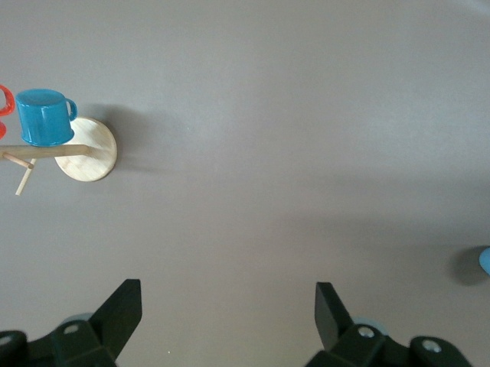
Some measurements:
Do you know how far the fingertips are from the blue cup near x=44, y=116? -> roughly 17.5in
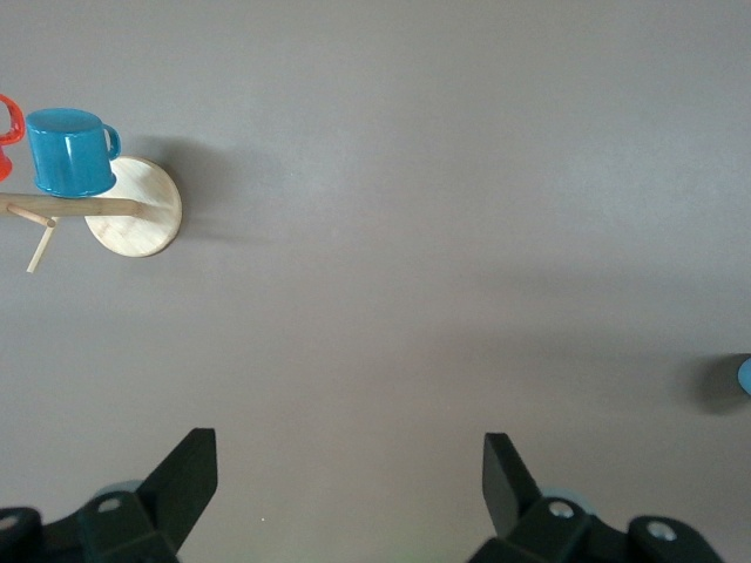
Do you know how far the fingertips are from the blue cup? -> roughly 17.7in
